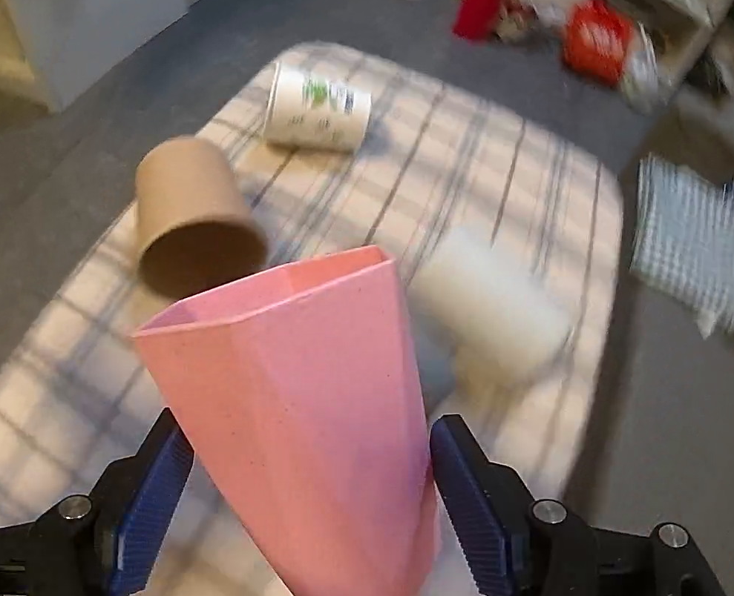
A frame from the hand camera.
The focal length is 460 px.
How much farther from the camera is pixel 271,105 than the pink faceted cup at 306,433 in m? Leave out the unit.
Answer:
0.240
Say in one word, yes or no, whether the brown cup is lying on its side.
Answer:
Yes
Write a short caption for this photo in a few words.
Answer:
Gripper holding a pink cup above a checked surface
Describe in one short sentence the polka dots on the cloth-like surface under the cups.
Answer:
The surface has a checked pattern of crossing lines, not polka dots.
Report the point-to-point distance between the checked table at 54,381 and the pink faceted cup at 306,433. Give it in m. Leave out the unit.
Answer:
0.277
